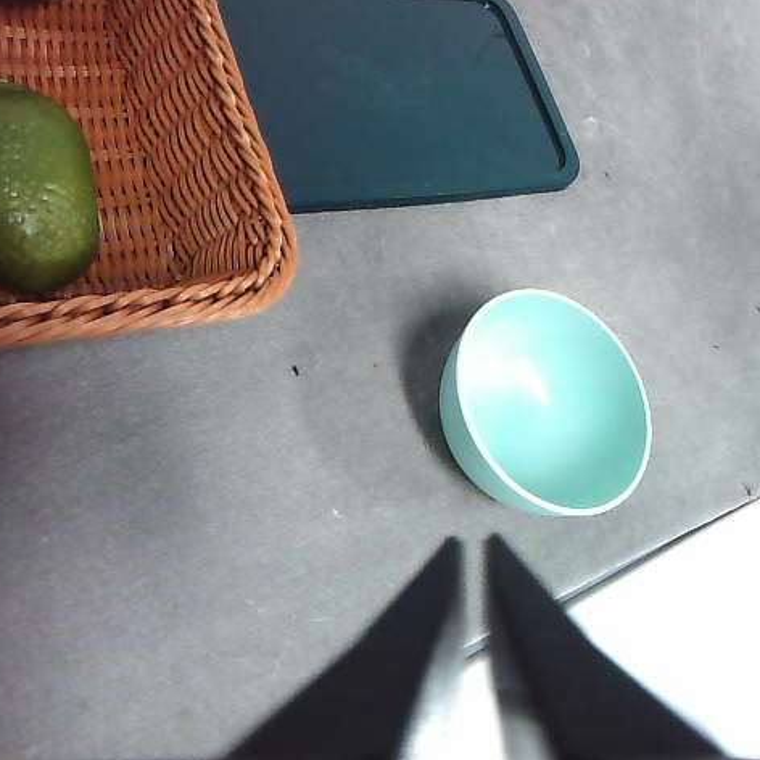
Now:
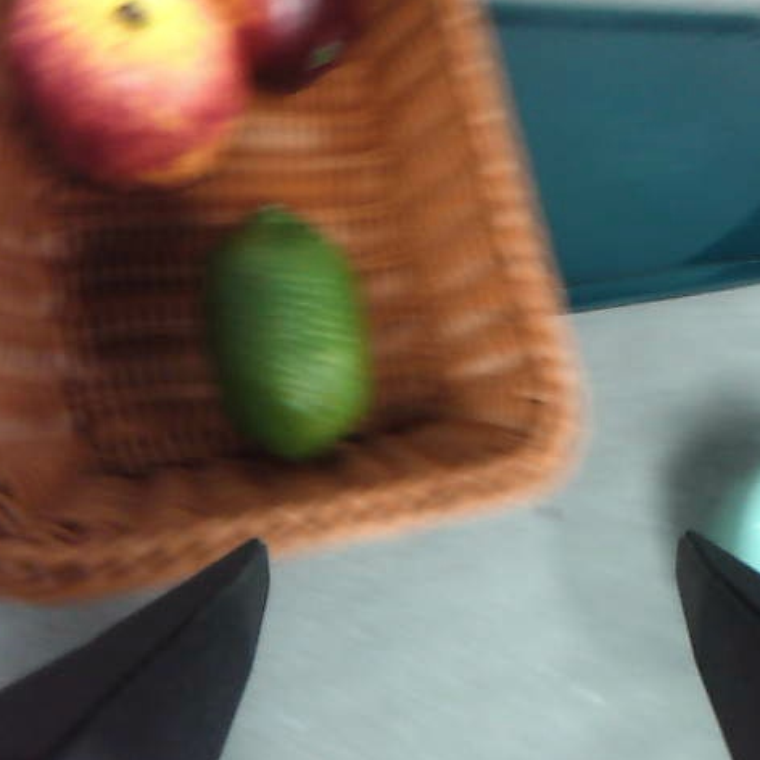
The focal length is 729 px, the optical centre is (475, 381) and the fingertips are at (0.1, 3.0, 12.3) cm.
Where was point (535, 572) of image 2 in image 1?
[281, 416]
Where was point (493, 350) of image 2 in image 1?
[219, 209]
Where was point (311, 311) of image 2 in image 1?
[40, 148]
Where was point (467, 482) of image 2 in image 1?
[201, 294]
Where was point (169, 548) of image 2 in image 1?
out of view
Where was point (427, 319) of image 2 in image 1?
[162, 198]
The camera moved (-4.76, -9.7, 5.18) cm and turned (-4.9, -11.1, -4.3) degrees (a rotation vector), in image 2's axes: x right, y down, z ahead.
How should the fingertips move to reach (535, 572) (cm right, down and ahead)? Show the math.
In image 1: (281, 416)
Lens distortion: small
Corrected for the turn = (281, 416) rotated by (4.9, 11.1, 4.3) degrees = (427, 344)
Shift in y = 344 - 572 = -228 px
Pixels from centre = 344 - 381 = -37 px
Depth = (focal length × move down - pixels from centre × move ahead) / shift = (729 × (-9.7) - (-37) × 5.18) / (-228) = (-7071.3 - (-191.66)) / (-228) = -6879.64 / (-228) = 30.2 cm
Right of the camera = (x - centre x) × depth / focal length = (535 - 475) × 30.2 / 729 = 2.5 cm
Down from the camera = (y - centre y) × depth / focal length = (572 - 381) × 30.2 / 729 = 7.9 cm
Offset = (right, down, depth) - fingertips = (2.5, 7.9, 30.2) - (0.1, 3.0, 12.3) = (2.4, 4.9, 17.9) cm
Between the fingers? no
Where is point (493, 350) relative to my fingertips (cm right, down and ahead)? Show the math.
In image 1: (219, 209)
Lens distortion: small
Corrected for the turn = (219, 209) rotated by (4.9, 11.1, 4.3) degrees = (380, 138)
Shift in y = 138 - 350 = -212 px
Pixels from centre = 138 - 381 = -243 px
Depth = (focal length × move down - pixels from centre × move ahead) / shift = (729 × (-9.7) - (-243) × 5.18) / (-212) = (-7071.3 - (-1258.74)) / (-212) = -5812.56 / (-212) = 27.4 cm
Right of the camera = (x - centre x) × depth / focal length = (493 - 475) × 27.4 / 729 = 0.7 cm
Down from the camera = (y - centre y) × depth / focal length = (350 - 381) × 27.4 / 729 = -1.2 cm
Offset = (right, down, depth) - fingertips = (0.7, -1.2, 27.4) - (0.1, 3.0, 12.3) = (0.6, -4.2, 15.1) cm
Between the fingers? no
